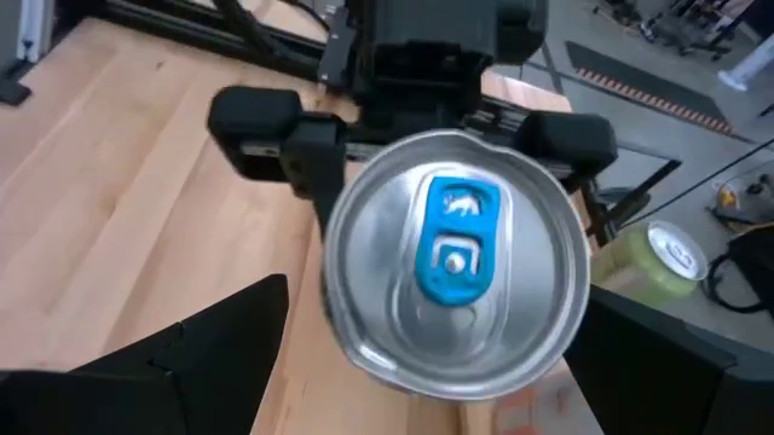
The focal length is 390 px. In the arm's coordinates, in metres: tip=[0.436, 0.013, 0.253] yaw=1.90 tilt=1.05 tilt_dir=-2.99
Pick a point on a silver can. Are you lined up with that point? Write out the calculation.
Silver can: pixel (455, 261)
Going straight down, the gripper lands at: (424, 285)
Error right in the picture ≈ -0.008 m, ignoring height (the point only appears right of the landing spot because of the viewpoint)
Error up in the picture ≈ -0.013 m, ignoring height (the point only appears above the landing spot because of the viewpoint)
Picture right, in the arm's axes = (cos(yaw), sin(yaw)) = (cos(1.90), sin(1.90)) = (-0.323, 0.946)
Picture up, in the arm's axes = (-sin(yaw), cos(yaw)) = (-0.946, -0.323)
Move = error right × picture right + error up × picture up = -0.008 × (-0.323, 0.946) + (-0.013) × (-0.946, -0.323) = (0.015, -0.003) m
Goal = tip + move = (0.436, 0.013) + (0.015, -0.003) = (0.451, 0.010) m
Length of the move = √(0.015² + (-0.003)²) = 0.015 m
Lined up (within 0.02 m)? 0.015 < 0.02, so yes
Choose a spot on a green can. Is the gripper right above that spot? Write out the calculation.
Green can: pixel (648, 266)
Going straight down, the gripper lands at: (424, 285)
Error right in the picture ≈ 0.234 m
Error up in the picture ≈ 0.105 m
Picture right, in the arm's axes = (cos(yaw), sin(yaw)) = (cos(1.90), sin(1.90)) = (-0.323, 0.946)
Picture up, in the arm's axes = (-sin(yaw), cos(yaw)) = (-0.946, -0.323)
Move = error right × picture right + error up × picture up = 0.234 × (-0.323, 0.946) + 0.105 × (-0.946, -0.323) = (-0.175, 0.187) m
Goal = tip + move = (0.436, 0.013) + (-0.175, 0.187) = (0.261, 0.200) m
Length of the move = √((-0.175)² + 0.187²) = 0.256 m
Lined up (within 0.02 m)? 0.256 ≥ 0.02, so no
